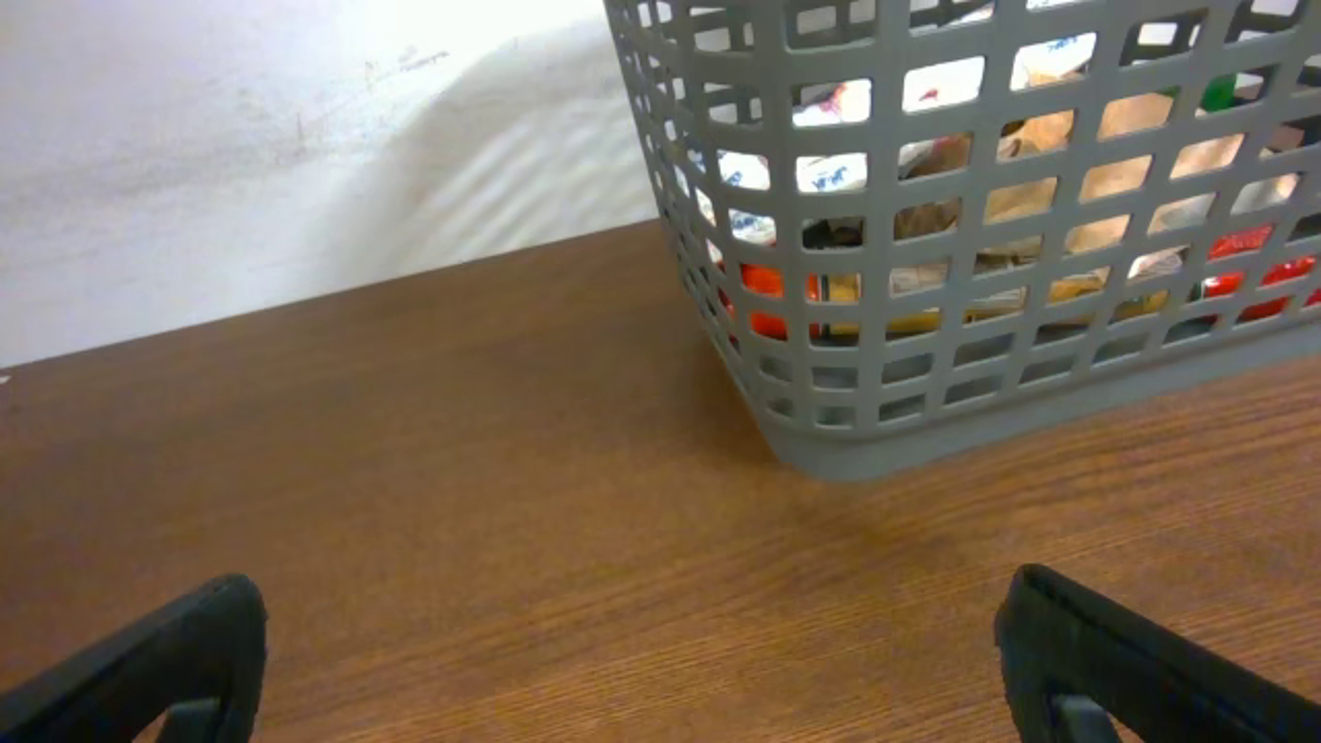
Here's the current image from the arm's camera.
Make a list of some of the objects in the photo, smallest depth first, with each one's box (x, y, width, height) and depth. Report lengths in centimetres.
1. gray plastic basket: [605, 0, 716, 479], 20.8 cm
2. snack package: [1201, 225, 120, 95], 28.2 cm

